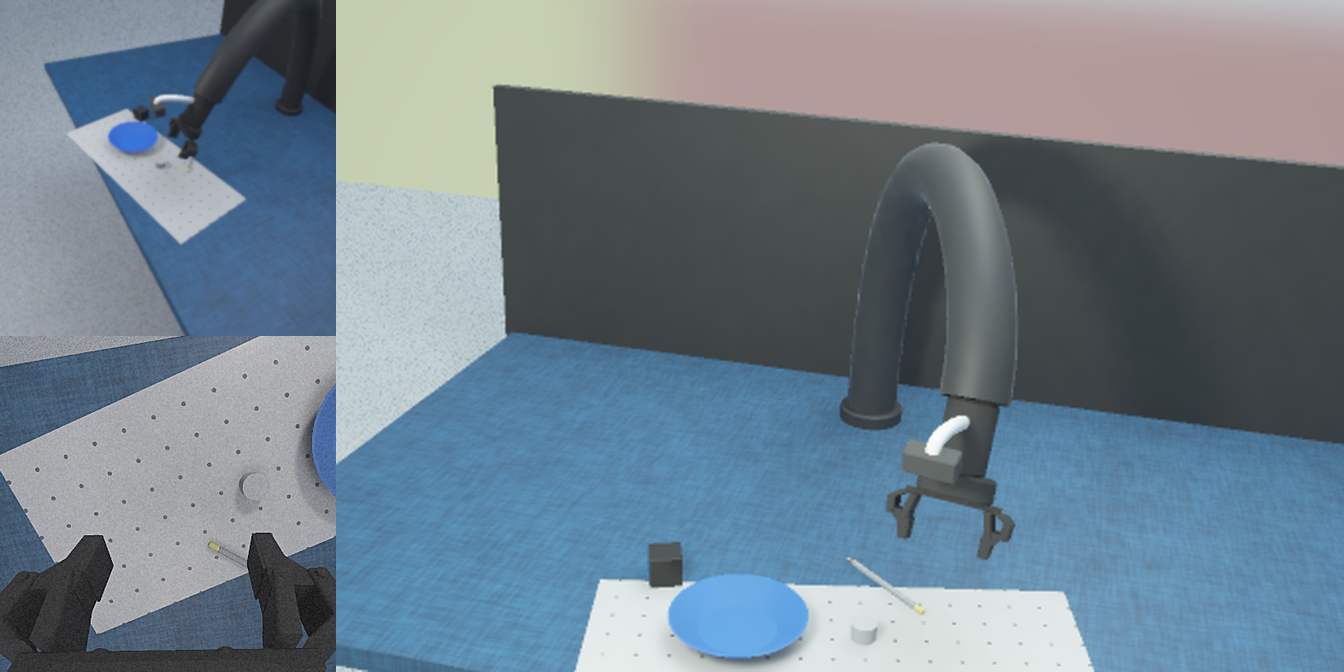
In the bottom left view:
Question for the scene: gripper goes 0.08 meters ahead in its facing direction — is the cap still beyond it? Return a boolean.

true

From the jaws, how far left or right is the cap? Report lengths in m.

0.066 meters to the right

